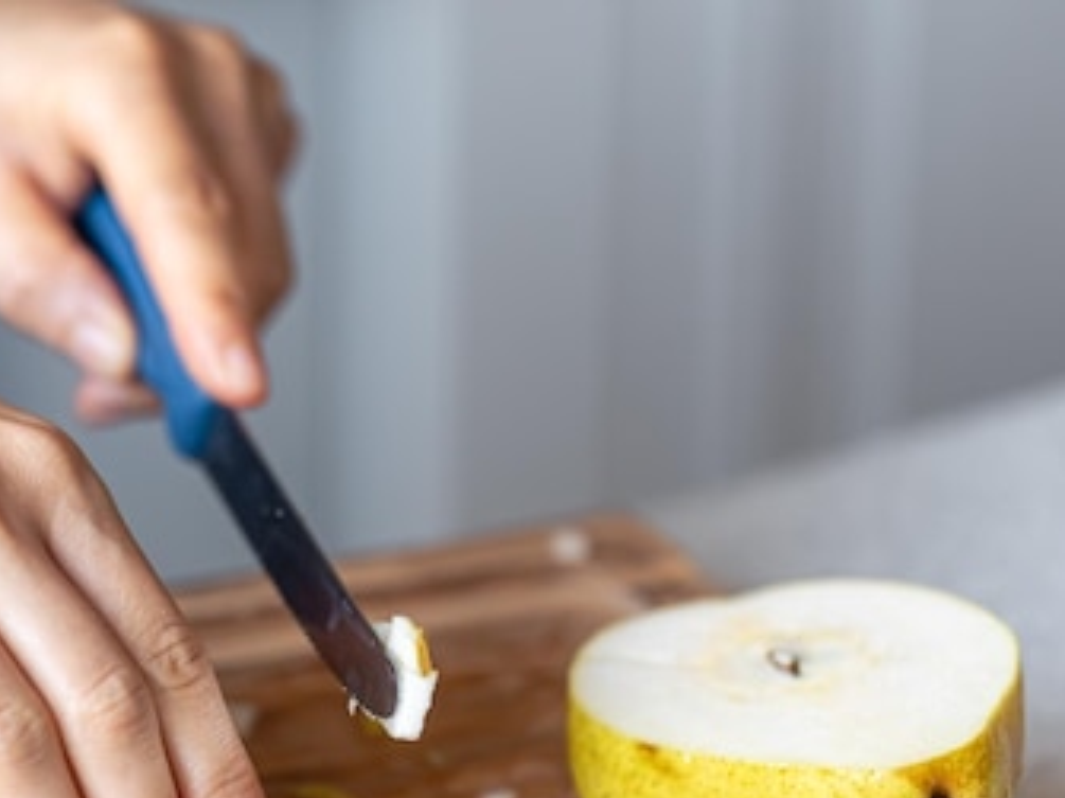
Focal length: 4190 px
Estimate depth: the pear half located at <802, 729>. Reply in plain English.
It's about 0.741 m away.
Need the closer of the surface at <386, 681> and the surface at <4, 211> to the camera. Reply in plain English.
Looks like the surface at <386, 681>.
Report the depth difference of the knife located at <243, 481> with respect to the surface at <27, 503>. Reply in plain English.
The gap is 0.108 m.
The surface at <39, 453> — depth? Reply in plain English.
Somewhere near 0.723 m.
